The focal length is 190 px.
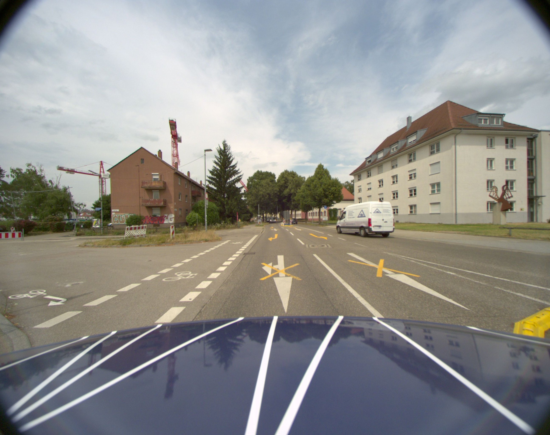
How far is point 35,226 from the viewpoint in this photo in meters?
26.0

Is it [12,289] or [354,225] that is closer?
[12,289]

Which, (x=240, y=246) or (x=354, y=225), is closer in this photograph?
(x=240, y=246)

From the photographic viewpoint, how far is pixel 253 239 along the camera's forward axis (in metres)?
15.2

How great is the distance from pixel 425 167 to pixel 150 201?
1617 inches

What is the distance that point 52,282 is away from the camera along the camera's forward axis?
5762 mm

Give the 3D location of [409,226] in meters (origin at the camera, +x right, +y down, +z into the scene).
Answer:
(15.32, 0.84, 22.14)

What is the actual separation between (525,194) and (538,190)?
2492mm

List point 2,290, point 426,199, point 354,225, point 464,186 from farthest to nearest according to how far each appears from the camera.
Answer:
point 426,199, point 464,186, point 354,225, point 2,290

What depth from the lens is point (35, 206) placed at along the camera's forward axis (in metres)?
37.5

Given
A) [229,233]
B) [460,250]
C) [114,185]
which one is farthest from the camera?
[114,185]

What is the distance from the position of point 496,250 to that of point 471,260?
387cm

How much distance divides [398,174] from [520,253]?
93.4 feet

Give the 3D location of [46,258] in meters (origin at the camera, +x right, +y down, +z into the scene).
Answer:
(-11.98, 2.03, 10.06)

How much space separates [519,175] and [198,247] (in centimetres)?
3911

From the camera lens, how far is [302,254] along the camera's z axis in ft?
28.8

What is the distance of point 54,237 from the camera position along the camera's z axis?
23248 millimetres

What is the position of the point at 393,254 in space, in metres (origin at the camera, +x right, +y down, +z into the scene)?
(4.98, 1.46, 8.19)

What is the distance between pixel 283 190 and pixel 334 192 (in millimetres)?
31159

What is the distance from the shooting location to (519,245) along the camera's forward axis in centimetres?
1002

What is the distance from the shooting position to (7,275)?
22.5 ft

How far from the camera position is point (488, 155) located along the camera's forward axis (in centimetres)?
2434

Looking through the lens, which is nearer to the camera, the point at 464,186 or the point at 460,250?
the point at 460,250
